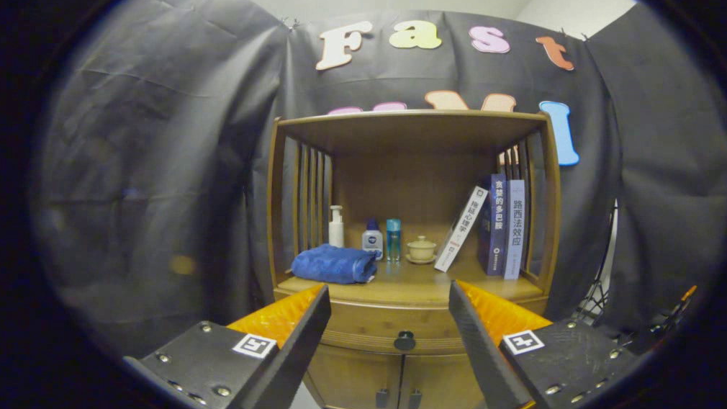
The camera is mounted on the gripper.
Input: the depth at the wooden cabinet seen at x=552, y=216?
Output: Around 32.2 cm
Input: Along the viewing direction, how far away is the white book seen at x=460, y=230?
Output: Around 52.8 cm
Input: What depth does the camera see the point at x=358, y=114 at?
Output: Around 40.9 cm
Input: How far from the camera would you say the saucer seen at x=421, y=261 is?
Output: Around 61.4 cm
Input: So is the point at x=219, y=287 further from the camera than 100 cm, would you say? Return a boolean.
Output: False
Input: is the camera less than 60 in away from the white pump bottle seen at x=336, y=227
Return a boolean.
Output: True
